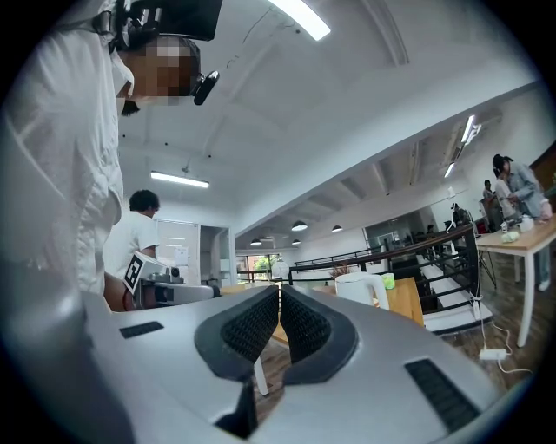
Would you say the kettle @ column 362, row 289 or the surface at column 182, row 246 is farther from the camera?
The surface at column 182, row 246

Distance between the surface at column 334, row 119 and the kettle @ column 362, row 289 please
Around 258cm

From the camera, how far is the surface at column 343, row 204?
Around 628cm

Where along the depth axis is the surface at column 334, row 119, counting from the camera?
Around 184cm

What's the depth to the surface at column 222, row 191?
Around 422cm

